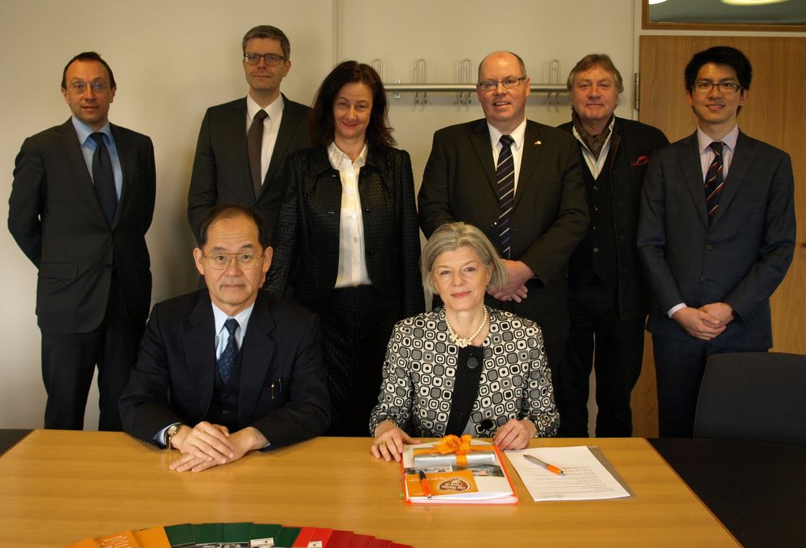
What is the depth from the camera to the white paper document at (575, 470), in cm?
165.1
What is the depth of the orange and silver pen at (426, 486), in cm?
157.2
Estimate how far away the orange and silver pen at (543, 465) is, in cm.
171.9
